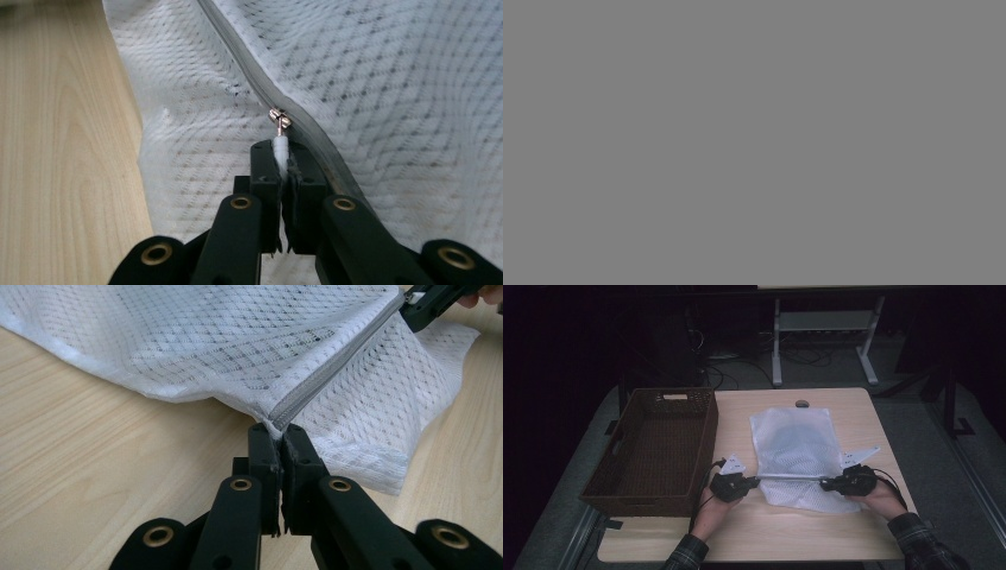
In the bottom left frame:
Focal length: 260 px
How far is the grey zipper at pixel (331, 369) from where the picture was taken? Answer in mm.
roughly 142mm

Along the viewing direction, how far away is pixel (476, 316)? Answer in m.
roughly 0.296m

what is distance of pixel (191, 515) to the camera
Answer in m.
roughly 0.137m

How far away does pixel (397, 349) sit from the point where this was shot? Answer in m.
roughly 0.172m

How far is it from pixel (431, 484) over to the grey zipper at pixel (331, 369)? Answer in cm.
roughly 10.1cm

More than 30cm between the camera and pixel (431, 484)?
nope

